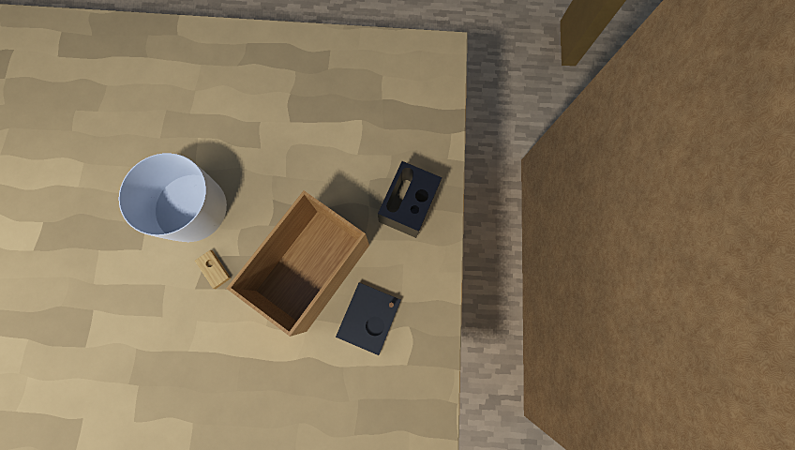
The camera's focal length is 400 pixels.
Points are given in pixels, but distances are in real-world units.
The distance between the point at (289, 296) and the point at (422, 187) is 31 cm.
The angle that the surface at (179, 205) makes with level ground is 0 degrees.
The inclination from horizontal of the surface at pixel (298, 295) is 0 degrees.
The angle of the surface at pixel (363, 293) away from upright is 90 degrees.
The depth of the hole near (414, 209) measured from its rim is 2 cm.
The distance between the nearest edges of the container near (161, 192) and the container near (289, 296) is 12 cm.
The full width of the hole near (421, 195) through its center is 2 cm.
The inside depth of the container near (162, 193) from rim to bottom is 9 cm.
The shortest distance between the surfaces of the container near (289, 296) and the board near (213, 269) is 5 cm.
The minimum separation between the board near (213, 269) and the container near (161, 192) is 3 cm.
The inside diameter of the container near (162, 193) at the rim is 14 cm.
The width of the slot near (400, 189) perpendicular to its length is 2 cm.
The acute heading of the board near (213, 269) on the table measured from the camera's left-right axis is 53 degrees.
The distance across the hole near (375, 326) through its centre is 3 cm.
